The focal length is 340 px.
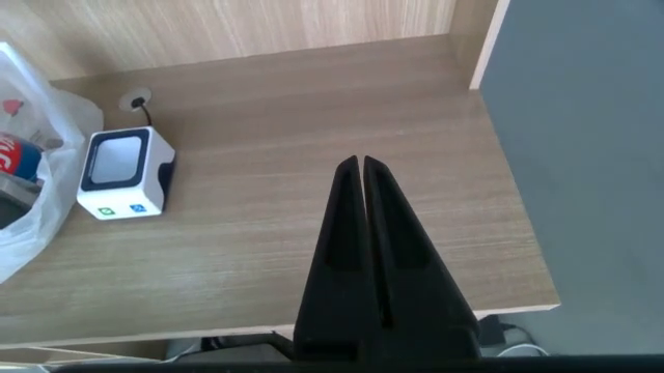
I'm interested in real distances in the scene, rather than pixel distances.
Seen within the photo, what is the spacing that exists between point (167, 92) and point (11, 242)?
0.319 meters

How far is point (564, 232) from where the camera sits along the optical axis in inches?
44.41

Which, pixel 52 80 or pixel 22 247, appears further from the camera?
pixel 52 80

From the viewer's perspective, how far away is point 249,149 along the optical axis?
0.515m

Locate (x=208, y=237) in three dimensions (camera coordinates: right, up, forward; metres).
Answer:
(-0.163, -0.070, 0.445)

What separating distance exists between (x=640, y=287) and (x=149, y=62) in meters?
1.463

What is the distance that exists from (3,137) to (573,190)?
4.982 feet

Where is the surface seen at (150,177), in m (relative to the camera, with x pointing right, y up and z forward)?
(-0.245, 0.010, 0.457)

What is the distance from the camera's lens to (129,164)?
448mm

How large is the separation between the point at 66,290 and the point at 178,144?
0.246 meters

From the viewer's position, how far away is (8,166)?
0.446 metres

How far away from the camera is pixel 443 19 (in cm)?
57.4

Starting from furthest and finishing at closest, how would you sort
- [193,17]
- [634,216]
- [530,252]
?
[634,216], [193,17], [530,252]

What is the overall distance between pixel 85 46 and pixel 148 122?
0.195 m

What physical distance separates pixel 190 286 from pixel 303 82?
368mm

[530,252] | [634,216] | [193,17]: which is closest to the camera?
[530,252]

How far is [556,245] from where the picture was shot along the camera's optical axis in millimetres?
1108

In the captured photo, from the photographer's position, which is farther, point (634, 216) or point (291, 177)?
point (634, 216)

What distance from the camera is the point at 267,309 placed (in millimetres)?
394

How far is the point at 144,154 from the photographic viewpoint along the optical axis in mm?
456

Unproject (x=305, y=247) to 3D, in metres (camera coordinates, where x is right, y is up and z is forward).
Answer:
(-0.032, -0.079, 0.429)

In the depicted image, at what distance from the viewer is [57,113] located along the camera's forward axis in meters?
0.485

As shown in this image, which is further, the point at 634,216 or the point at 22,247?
the point at 634,216
